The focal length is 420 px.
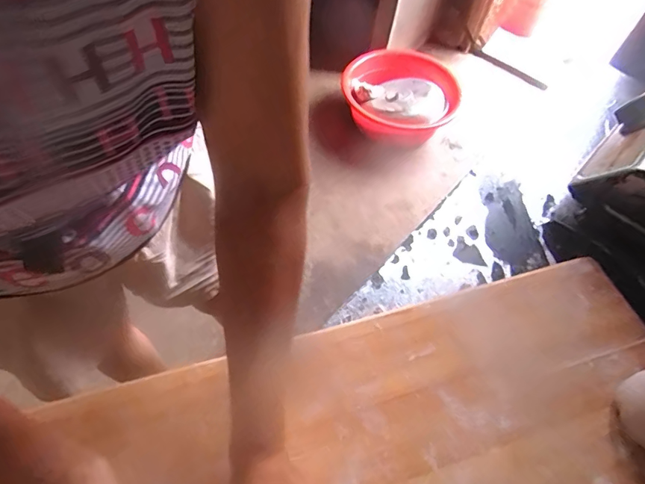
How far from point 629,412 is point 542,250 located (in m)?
0.20

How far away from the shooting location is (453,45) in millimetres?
2032

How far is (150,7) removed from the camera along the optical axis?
18.4 centimetres

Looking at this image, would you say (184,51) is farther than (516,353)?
No

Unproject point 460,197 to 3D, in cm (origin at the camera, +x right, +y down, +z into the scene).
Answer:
(18.8, -6.1, 58.7)

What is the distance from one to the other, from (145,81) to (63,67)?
0.04 m

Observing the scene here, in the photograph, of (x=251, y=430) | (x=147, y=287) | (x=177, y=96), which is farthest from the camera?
(x=147, y=287)

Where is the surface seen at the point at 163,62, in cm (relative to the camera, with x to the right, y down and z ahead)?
(-7.9, -8.9, 20.9)

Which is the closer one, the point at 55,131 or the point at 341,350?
the point at 55,131

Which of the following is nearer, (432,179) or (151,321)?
(151,321)

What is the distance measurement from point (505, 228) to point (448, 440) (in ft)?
0.96

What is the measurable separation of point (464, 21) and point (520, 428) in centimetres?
199.0

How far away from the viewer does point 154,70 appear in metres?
0.21

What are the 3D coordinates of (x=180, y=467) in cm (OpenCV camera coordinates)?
(-11.8, 18.6, 34.9)

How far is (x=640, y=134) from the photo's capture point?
1.786 ft

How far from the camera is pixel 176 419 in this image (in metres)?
0.37

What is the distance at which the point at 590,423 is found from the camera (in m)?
0.40

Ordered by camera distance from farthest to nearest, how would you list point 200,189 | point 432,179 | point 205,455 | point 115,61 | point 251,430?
1. point 432,179
2. point 200,189
3. point 205,455
4. point 251,430
5. point 115,61

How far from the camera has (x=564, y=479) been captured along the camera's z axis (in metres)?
0.37

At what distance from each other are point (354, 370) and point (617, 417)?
24.9cm

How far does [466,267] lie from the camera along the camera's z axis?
0.52m

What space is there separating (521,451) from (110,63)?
1.407 feet

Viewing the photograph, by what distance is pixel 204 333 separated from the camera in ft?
4.34
